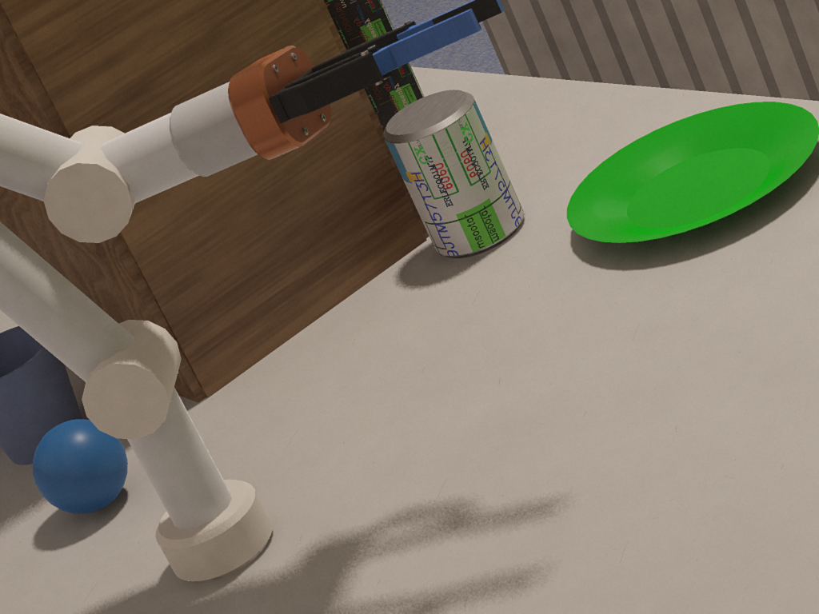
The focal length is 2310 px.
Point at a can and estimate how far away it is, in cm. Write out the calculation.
Location: (453, 173)
Opposite edges: (420, 99), (489, 249)
Size in the image = sqrt((489 - 420)**2 + (249 - 99)**2) = 165 px
Real size ~ 12.6 cm
Distance = focal length * real size / size in the image = 2310 * 12.6 / 165 = 176.4 cm
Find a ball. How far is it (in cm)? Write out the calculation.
Location: (79, 467)
Opposite edges: (40, 443), (119, 493)
Size in the image = sqrt((119 - 40)**2 + (493 - 443)**2) = 93 px
Real size ~ 6.5 cm
Distance = focal length * real size / size in the image = 2310 * 6.5 / 93 = 161.5 cm
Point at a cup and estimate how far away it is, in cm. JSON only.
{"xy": [30, 395], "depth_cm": 171.9}
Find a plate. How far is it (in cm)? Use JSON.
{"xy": [693, 172], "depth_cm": 171.0}
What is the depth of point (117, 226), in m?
1.42
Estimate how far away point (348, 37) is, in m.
1.91
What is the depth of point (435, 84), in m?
2.11
